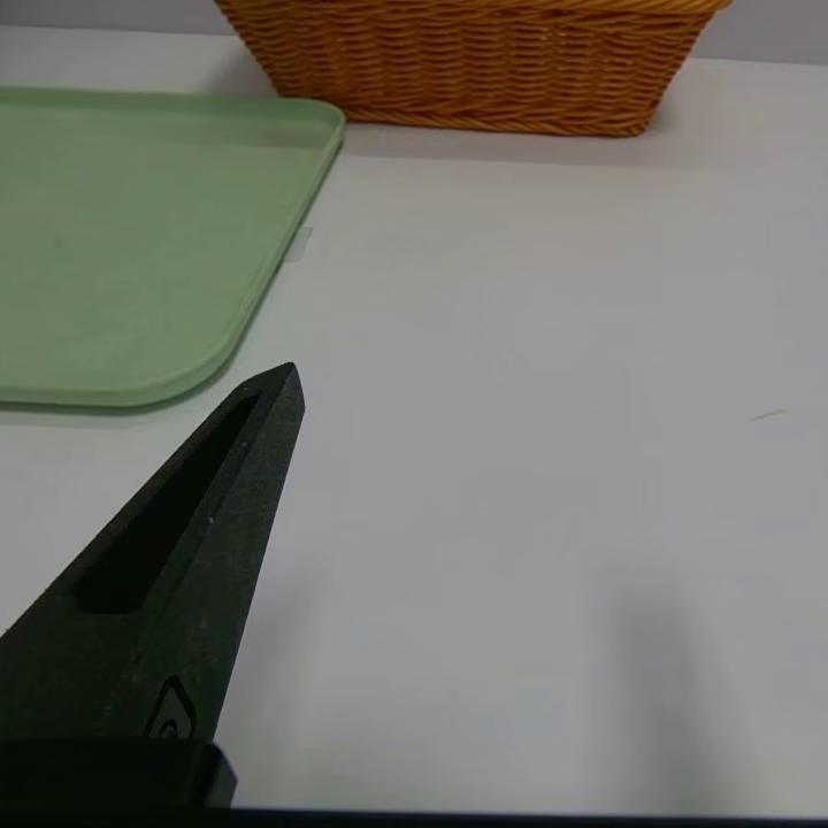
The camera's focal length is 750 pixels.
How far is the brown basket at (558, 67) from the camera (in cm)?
43.2
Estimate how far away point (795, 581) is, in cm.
22.2
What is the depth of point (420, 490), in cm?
24.2
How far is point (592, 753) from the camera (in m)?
0.183
